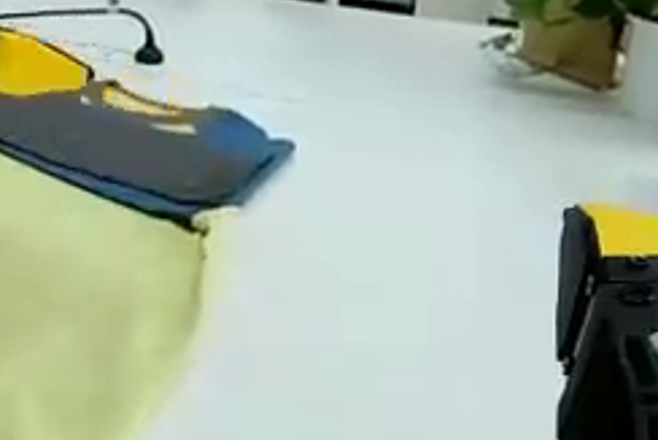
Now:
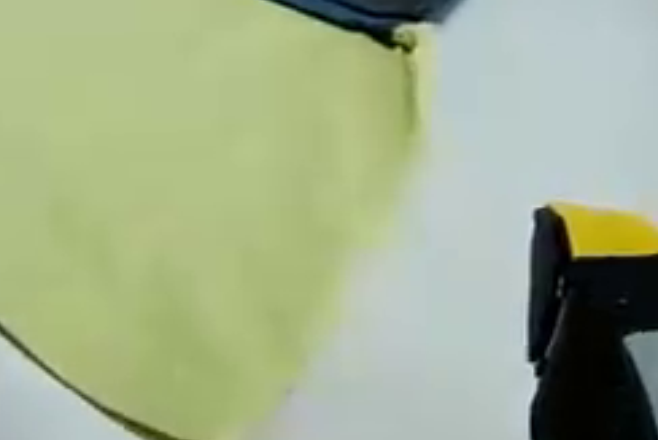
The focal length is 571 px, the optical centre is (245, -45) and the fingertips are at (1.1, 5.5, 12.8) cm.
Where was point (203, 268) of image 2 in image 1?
[23, 411]
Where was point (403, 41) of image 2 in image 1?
[200, 227]
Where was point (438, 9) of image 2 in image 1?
[241, 191]
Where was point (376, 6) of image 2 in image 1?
[182, 194]
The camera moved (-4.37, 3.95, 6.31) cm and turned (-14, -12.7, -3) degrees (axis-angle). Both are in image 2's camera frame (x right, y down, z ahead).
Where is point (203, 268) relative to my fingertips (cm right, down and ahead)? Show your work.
Same point in image 1: (23, 411)
Lens distortion: too large to triangulate
Depth ≈ 16.1 cm
Right of the camera ≈ -1.3 cm
Down from the camera ≈ 9.9 cm
From the fingertips = (right, down, depth) − fingertips = (-1.3, 9.9, 16.1) − (1.1, 5.5, 12.8) = (-2.4, 4.4, 3.3) cm
Between the fingers? no
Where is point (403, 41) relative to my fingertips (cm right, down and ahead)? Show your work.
Same point in image 1: (200, 227)
Lens distortion: too large to triangulate
Depth ≈ 30.0 cm
Right of the camera ≈ 8.6 cm
Down from the camera ≈ 4.7 cm
From the fingertips = (right, down, depth) − fingertips = (8.6, 4.7, 30.0) − (1.1, 5.5, 12.8) = (7.5, -0.8, 17.2) cm
Between the fingers? no
